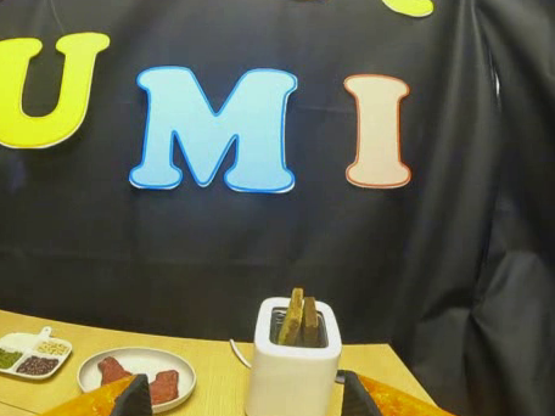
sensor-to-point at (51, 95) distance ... 727 millimeters
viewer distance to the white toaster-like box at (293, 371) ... 457 millimeters
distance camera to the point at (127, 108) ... 766 millimeters
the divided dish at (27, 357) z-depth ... 550 millimeters
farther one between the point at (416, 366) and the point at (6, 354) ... The point at (416, 366)
